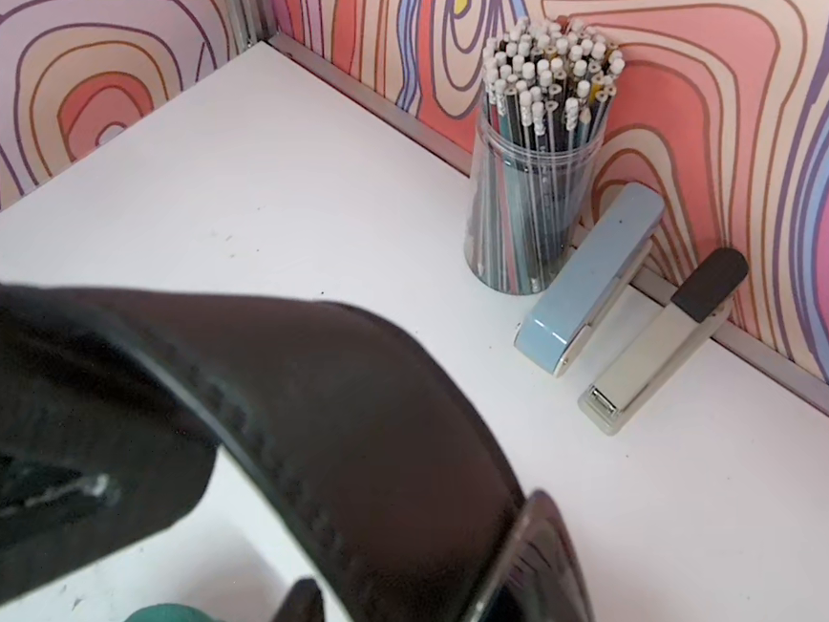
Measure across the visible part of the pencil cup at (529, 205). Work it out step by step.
Physical span: about 7.8 cm
Endpoints: (472, 200), (579, 211)
Span in pixels = sqrt((579 - 472)^2 + (211 - 200)^2) = 108 px
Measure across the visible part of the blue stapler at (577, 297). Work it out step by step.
Physical span: about 15.3 cm
Endpoints: (533, 360), (654, 192)
Span in pixels = sqrt((654 - 533)^2 + (360 - 192)^2) = 207 px
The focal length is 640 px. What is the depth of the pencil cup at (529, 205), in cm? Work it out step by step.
Distance = focal length * physical span / span in pixels = 640 * 7.8 / 108 = 46.2 cm
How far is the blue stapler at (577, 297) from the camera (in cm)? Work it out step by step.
Distance = focal length * physical span / span in pixels = 640 * 15.3 / 207 = 47.3 cm
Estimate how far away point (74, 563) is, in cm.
9.5
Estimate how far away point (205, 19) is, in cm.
67.8
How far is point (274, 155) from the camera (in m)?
0.599
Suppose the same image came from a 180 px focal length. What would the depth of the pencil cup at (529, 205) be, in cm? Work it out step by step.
Distance = focal length * physical span / span in pixels = 180 * 7.8 / 108 = 13.0 cm
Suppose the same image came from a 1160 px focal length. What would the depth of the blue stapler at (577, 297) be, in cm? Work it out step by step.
Distance = focal length * physical span / span in pixels = 1160 * 15.3 / 207 = 85.7 cm
